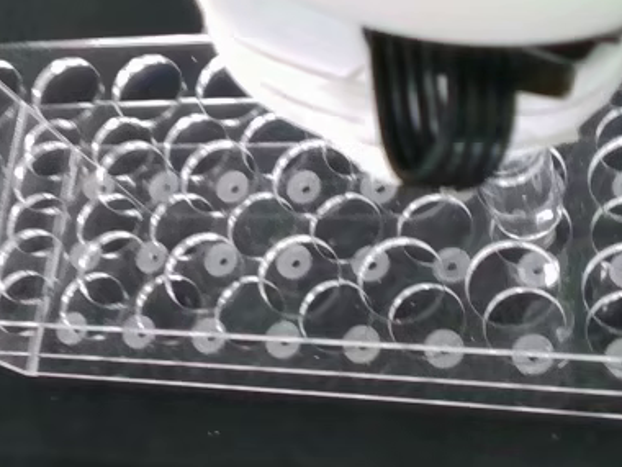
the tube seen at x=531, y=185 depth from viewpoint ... 10.9 inches
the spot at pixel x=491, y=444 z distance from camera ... 10.6 inches
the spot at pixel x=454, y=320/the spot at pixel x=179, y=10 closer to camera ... the spot at pixel x=454, y=320
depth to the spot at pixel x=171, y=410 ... 11.6 inches
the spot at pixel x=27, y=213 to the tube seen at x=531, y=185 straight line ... 5.8 inches
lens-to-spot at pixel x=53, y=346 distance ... 12.1 inches
